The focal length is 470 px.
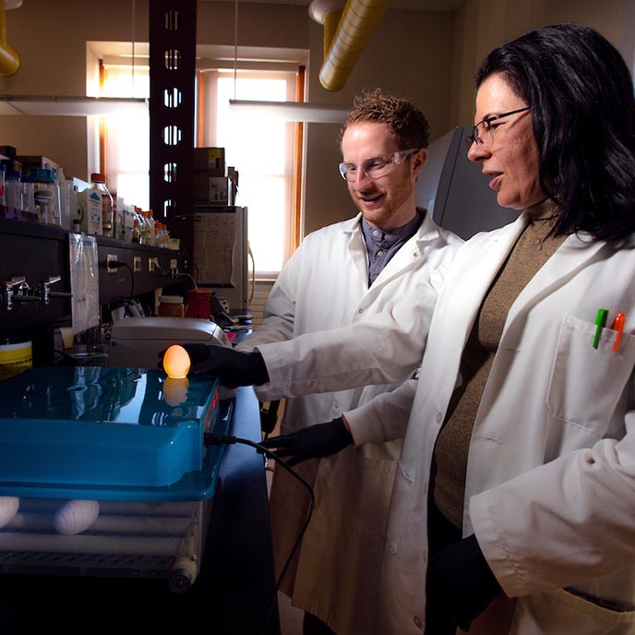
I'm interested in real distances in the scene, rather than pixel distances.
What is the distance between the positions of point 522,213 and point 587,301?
32 cm

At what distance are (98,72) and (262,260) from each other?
2679mm

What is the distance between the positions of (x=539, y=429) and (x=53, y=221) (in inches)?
47.2

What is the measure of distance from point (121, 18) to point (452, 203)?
158 inches

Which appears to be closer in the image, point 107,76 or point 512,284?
point 512,284

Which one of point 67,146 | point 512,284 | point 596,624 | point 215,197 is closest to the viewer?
point 596,624

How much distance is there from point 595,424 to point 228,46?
5325mm

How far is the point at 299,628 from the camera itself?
1.71 m

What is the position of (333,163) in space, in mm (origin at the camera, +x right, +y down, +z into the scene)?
(174, -1653, 5086)

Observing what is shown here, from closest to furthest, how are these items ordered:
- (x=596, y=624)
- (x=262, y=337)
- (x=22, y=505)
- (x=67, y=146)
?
(x=22, y=505) → (x=596, y=624) → (x=262, y=337) → (x=67, y=146)

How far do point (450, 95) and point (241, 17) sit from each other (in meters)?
2.34

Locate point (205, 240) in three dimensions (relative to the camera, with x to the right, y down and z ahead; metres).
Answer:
(-0.86, -0.59, 3.64)

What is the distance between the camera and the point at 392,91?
506 centimetres

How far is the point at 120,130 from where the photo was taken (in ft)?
17.1

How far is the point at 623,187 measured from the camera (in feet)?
2.50

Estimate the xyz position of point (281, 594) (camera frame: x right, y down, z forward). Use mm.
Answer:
(-141, 1071, 1826)

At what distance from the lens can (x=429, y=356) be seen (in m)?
1.09

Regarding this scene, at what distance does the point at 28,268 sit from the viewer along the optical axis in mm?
947

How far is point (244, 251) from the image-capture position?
12.5 ft

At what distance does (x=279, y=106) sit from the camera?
11.6 feet

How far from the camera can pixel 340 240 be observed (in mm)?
1511

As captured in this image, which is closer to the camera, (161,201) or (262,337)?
(262,337)
